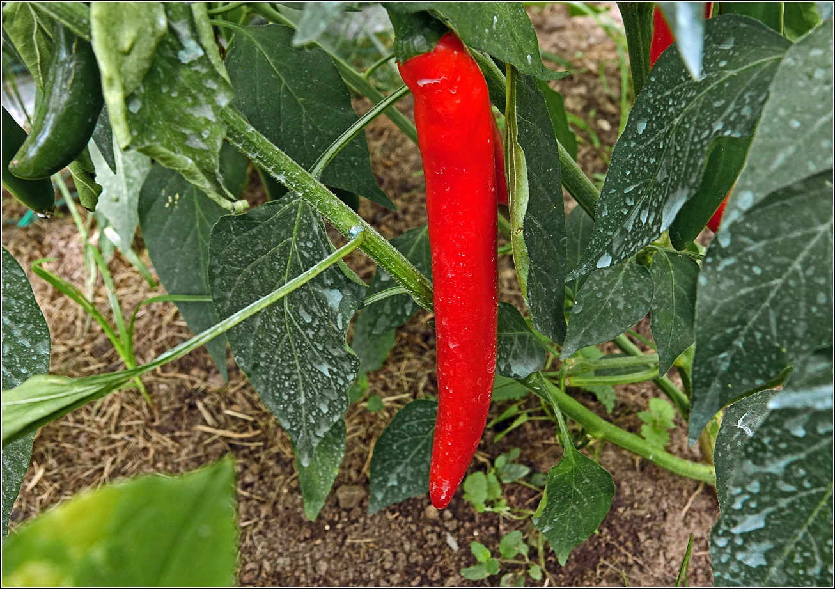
(1) Checking: how far is the dark green pepper at pixel column 62, row 109 from my camera right now?
Solution: 0.284 metres.
(2) Tell me the distance between the dark green pepper at pixel column 62, row 109 and the green stem at pixel column 325, row 204.
Solution: 0.096 metres.
(3) What distance separates the narrow green leaf at pixel column 294, row 325 from the camera?
Solution: 0.367 metres.
(4) Estimate the real-world distance between the point at column 513, row 357 and the green leaf at pixel column 538, row 210.
Solution: 0.081 metres.
(5) the green stem at pixel column 325, row 204 or the point at column 513, row 357 nearer to camera
Solution: The green stem at pixel column 325, row 204.
(6) How far does the second red pepper at pixel column 459, row 247 lie from the point of view of this shot?
Solution: 0.341 metres.
